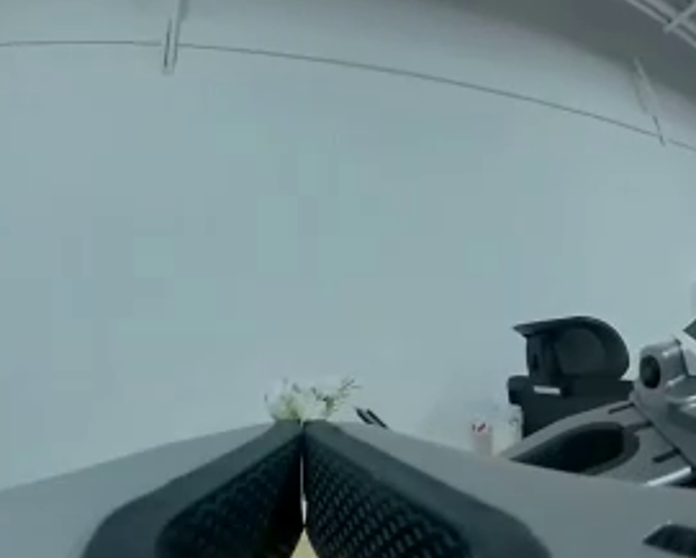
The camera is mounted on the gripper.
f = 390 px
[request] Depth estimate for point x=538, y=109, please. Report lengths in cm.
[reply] ~161.0 centimeters
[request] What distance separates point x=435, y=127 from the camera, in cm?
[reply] ~139.8 centimeters
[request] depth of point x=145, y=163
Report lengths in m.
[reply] ~1.041 meters
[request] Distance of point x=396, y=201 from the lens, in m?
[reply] ~1.285 meters
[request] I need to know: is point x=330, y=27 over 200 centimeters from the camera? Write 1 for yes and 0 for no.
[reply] 0
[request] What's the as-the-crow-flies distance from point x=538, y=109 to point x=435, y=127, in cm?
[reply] ~61.6 centimeters
